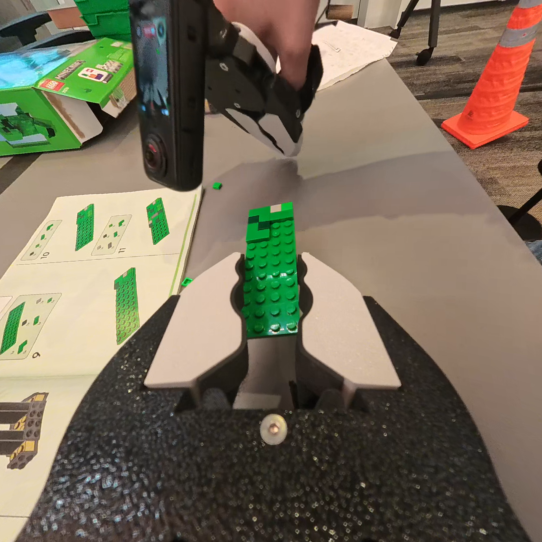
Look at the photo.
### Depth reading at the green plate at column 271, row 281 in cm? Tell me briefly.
About 12.7 cm.

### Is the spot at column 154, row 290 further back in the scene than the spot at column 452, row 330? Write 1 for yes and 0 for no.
1

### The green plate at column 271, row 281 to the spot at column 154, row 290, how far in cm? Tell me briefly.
About 11.7 cm apart.

